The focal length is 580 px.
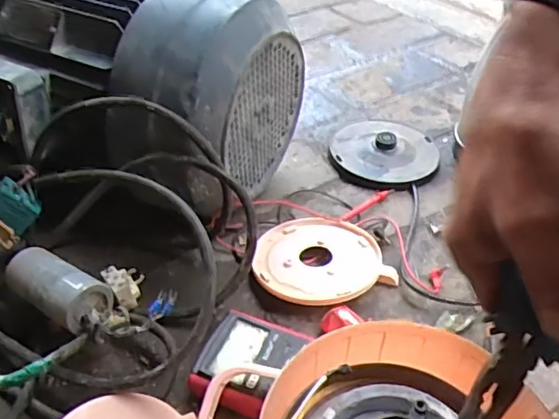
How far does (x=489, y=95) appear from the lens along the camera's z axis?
253 millimetres

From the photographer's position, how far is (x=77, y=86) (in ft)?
2.004

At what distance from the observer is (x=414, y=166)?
0.800m

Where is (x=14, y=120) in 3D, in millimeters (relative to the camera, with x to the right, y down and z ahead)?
(-275, -93, 602)

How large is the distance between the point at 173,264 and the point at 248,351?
0.169m

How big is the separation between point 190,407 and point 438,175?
1.517ft

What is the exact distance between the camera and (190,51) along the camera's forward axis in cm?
55.9

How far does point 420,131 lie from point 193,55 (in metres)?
0.446

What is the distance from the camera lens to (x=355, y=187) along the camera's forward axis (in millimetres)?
781

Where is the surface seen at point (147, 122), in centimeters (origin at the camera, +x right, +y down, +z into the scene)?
(-12.9, -8.4, 56.3)

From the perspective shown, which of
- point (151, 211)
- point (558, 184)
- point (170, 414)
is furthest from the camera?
point (151, 211)

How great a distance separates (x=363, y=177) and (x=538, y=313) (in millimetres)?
529

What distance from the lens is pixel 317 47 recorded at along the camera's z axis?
3.689 ft

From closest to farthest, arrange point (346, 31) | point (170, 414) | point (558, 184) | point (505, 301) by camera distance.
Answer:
1. point (558, 184)
2. point (505, 301)
3. point (170, 414)
4. point (346, 31)

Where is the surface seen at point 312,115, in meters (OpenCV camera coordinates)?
(0.052, -0.150, 0.923)

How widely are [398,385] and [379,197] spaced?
0.452 meters

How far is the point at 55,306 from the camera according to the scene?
1.685ft

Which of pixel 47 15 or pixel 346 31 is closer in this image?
pixel 47 15

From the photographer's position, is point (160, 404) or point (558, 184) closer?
point (558, 184)

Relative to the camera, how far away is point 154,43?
0.573 meters

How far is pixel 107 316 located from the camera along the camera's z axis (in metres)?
0.526
